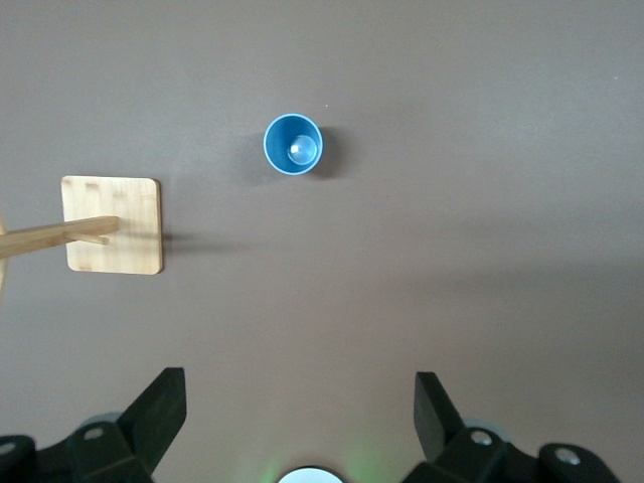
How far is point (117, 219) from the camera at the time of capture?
2.110 feet

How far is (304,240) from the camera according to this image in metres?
0.641

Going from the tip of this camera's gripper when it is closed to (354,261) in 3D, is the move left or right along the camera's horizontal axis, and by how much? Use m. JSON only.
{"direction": "right", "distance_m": 0.059}

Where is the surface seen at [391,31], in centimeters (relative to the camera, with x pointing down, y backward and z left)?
(-32.0, -58.0, -10.0)

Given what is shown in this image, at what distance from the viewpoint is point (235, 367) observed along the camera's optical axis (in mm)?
687

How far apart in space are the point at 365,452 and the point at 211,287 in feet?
1.331

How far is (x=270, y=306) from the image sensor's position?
66.4cm

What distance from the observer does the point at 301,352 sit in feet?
2.216

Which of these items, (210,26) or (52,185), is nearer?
(210,26)

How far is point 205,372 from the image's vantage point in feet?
2.268

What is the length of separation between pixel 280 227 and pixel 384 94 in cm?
26.5

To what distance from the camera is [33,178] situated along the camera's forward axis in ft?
2.120

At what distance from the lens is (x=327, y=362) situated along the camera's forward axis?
67.6cm

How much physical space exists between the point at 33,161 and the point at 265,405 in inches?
22.46

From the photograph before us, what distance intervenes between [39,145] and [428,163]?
63.3 centimetres

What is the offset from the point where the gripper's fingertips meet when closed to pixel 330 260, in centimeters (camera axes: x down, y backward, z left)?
(-3.9, -48.1, -1.9)

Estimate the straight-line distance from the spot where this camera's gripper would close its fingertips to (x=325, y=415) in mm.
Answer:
581

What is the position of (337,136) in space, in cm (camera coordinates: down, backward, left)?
(-17.1, -61.0, -2.0)

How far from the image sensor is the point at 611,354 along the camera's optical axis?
0.648m

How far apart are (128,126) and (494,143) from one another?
0.580 m

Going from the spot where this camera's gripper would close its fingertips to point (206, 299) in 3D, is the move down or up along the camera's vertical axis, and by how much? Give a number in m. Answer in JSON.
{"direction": "down", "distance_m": 0.029}

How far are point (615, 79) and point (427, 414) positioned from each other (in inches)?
26.27

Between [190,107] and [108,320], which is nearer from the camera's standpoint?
[190,107]

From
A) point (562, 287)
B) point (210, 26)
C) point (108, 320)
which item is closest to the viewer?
point (210, 26)

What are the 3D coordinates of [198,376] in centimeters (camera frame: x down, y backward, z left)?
(23.4, -69.4, 22.6)

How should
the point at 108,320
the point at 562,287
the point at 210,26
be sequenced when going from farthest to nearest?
the point at 108,320, the point at 562,287, the point at 210,26

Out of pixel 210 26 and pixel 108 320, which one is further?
pixel 108 320
